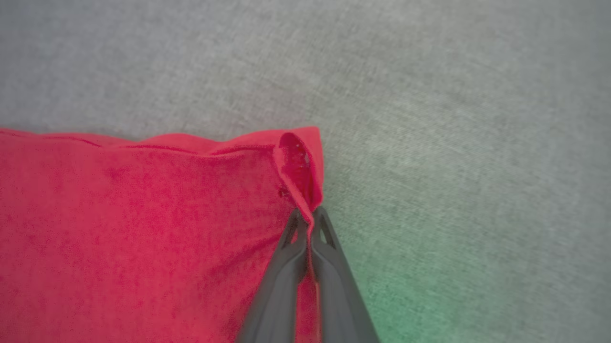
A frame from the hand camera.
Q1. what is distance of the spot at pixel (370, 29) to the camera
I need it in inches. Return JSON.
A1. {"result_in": 4.3}

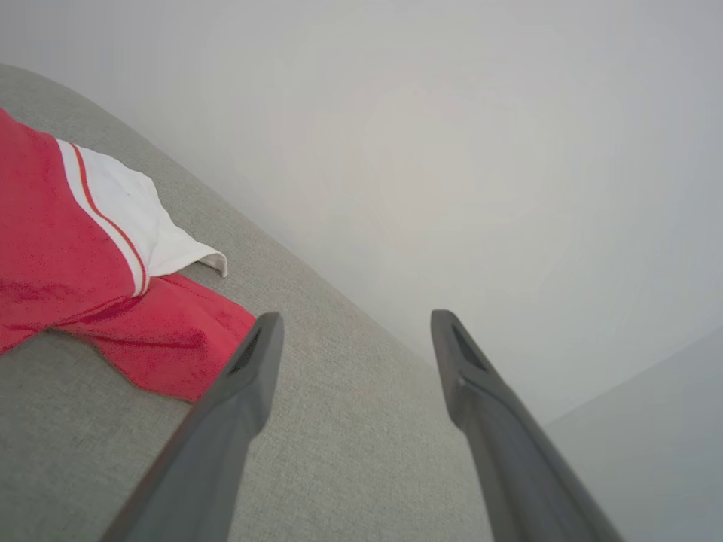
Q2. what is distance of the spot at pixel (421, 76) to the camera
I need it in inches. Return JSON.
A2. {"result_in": 17.3}

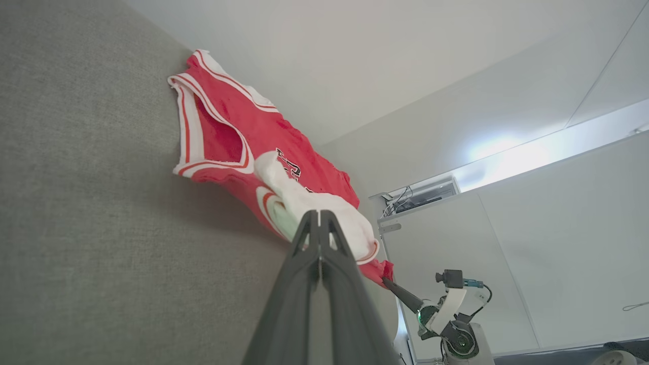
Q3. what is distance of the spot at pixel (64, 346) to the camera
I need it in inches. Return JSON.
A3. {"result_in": 4.7}

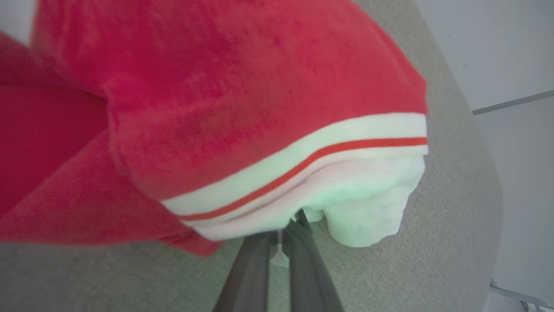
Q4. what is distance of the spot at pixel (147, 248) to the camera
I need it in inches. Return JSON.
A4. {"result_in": 3.8}

